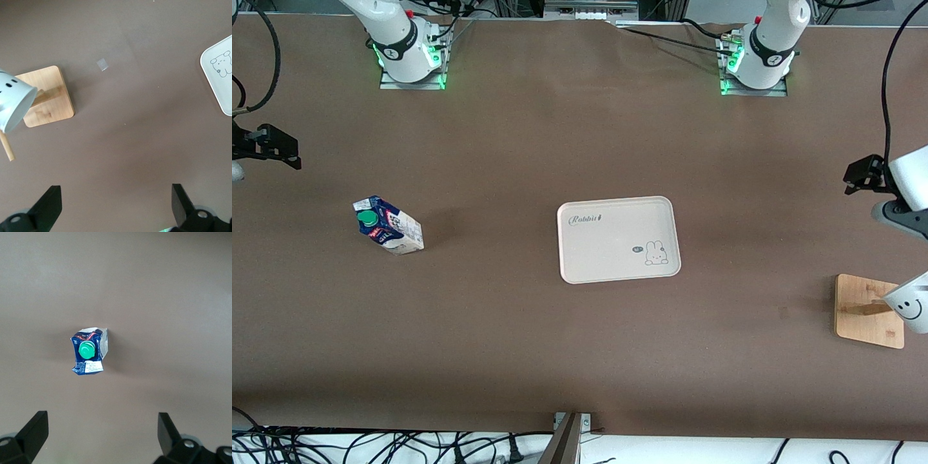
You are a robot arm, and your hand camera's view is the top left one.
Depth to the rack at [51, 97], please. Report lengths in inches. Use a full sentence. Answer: In this image, the depth of the rack at [51, 97] is roughly 22.8 inches.
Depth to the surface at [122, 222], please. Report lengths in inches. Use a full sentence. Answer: In this image, the depth of the surface at [122, 222] is roughly 27.0 inches.
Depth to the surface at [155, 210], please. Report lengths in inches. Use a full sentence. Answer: In this image, the depth of the surface at [155, 210] is roughly 26.0 inches.
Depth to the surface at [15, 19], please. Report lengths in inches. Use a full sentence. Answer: In this image, the depth of the surface at [15, 19] is roughly 21.1 inches.
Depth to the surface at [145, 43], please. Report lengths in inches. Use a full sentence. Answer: In this image, the depth of the surface at [145, 43] is roughly 20.5 inches.
